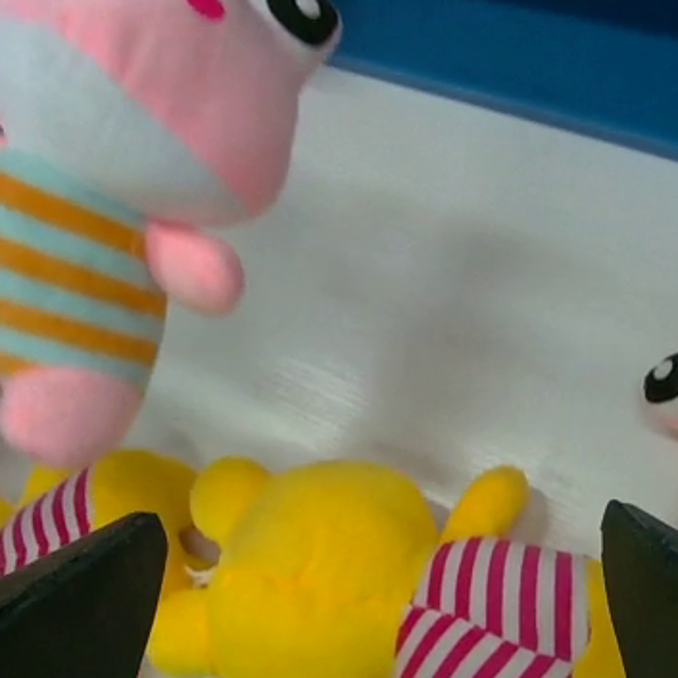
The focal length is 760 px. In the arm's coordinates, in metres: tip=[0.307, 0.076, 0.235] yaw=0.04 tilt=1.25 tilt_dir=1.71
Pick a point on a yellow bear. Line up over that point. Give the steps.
Yellow bear: at (346, 613)
Where the gripper would land: (511, 608)
Offset right in the image: about -0.063 m
Offset up in the image: about 0.002 m
Image right, in the arm's axes = (cos(yaw), sin(yaw)) = (cos(0.04), sin(0.04)) = (0.999, 0.040)
Image up, in the arm's axes = (-sin(yaw), cos(yaw)) = (-0.040, 0.999)
Move = offset right * image right + offset up * image up = -0.063 * (0.999, 0.040) + 0.002 * (-0.040, 0.999) = (-0.063, -0.001) m
Goal = tip + move = (0.307, 0.076) + (-0.063, -0.001) = (0.244, 0.075) m
Distance to move = sqrt((-0.063)^2 + (-0.001)^2) = 0.063 m
Lined up before moving (within 0.02 m)? 0.063 >= 0.02, so no
